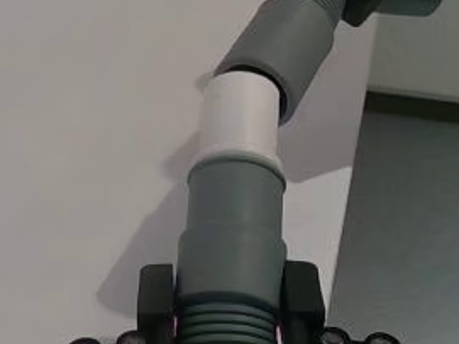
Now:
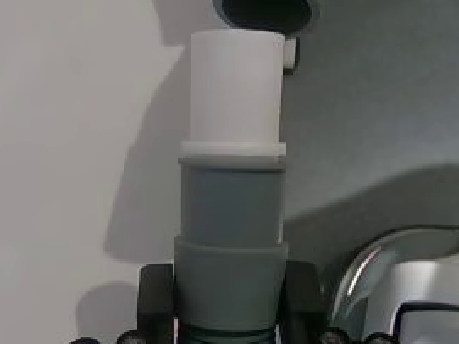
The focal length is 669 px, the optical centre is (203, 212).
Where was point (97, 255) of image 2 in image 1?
out of view
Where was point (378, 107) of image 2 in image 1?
[392, 291]
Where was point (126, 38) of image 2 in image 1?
hidden
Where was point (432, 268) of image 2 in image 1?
out of view
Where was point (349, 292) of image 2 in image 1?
out of view
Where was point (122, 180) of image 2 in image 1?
hidden
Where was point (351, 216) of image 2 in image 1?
out of view
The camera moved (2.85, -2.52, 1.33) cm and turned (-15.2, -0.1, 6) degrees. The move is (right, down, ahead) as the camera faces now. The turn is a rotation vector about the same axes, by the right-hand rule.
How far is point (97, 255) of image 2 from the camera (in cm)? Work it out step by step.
Same point in image 1: out of view, so can't triangulate
Depth by eye ≈ 25.7 cm
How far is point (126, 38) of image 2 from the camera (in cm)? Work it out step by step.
Same point in image 1: hidden, so can't triangulate
Depth by eye ≈ 28.1 cm
